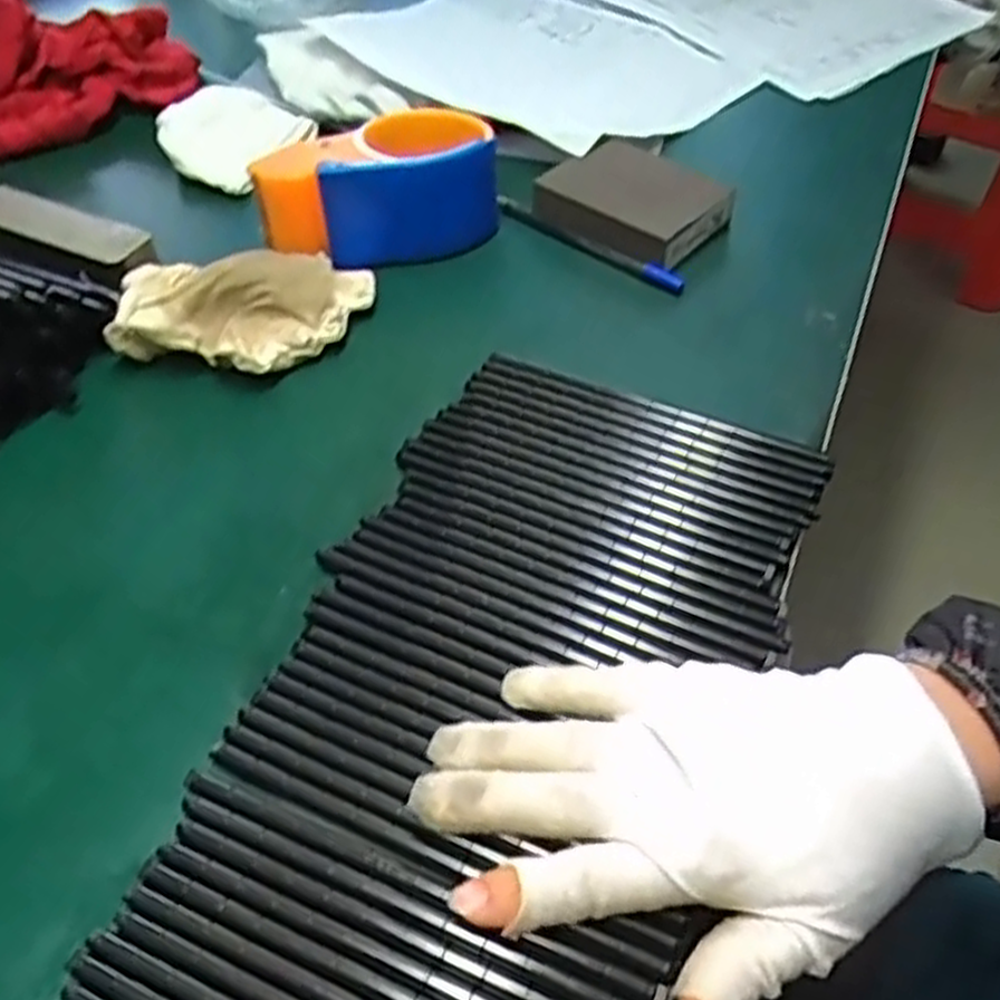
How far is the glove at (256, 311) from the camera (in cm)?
46.7
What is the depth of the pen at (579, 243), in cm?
52.2
